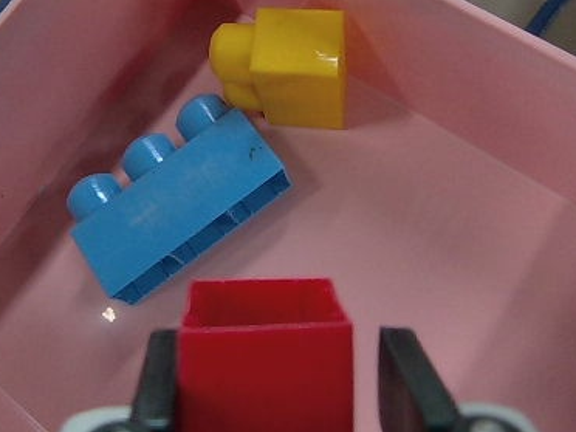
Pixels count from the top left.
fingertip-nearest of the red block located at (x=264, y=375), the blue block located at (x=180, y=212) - The red block
